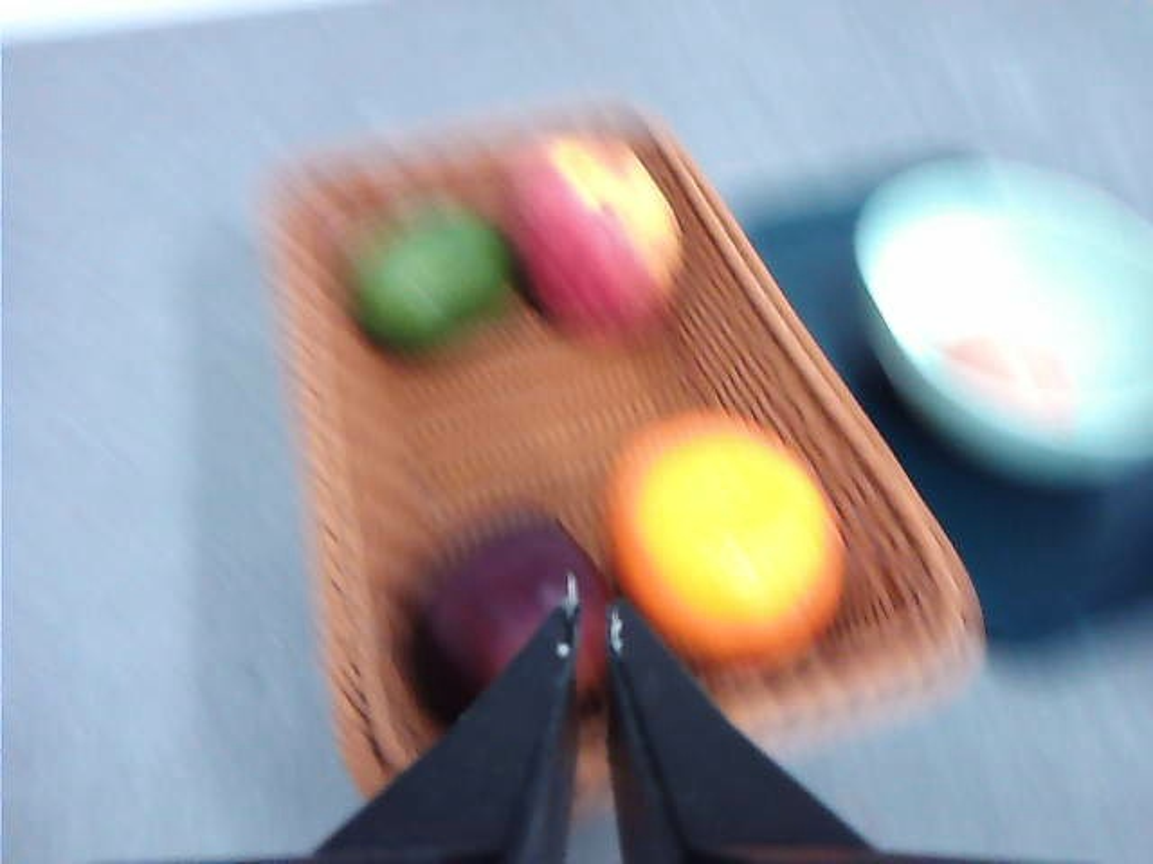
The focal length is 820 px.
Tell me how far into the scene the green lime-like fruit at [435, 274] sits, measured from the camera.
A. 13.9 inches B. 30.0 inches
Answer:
A. 13.9 inches
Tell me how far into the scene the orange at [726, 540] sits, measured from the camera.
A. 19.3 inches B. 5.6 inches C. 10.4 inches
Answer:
C. 10.4 inches
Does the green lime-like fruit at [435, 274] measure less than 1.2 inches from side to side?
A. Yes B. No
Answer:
B. No
